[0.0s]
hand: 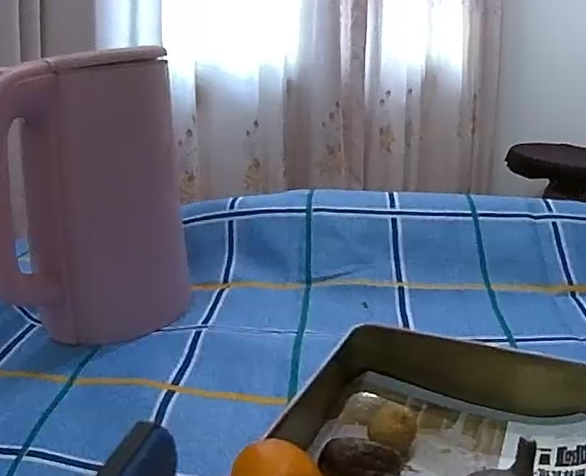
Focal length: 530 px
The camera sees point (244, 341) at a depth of 15 in.
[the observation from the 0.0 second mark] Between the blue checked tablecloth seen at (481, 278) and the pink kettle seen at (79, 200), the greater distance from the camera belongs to the blue checked tablecloth.
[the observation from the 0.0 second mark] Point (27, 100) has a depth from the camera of 12 in.
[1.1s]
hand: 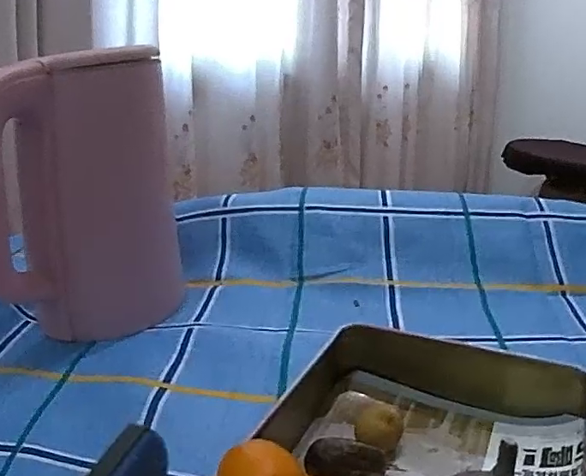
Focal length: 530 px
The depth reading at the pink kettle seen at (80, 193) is 14 in.
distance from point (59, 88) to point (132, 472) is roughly 12 in
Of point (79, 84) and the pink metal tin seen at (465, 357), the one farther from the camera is point (79, 84).
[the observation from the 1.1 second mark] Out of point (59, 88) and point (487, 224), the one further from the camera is point (487, 224).
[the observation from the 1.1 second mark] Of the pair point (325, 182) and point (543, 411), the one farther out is point (325, 182).
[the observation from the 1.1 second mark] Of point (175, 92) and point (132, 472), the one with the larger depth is point (175, 92).
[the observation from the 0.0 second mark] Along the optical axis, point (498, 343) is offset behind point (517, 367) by 3 in.
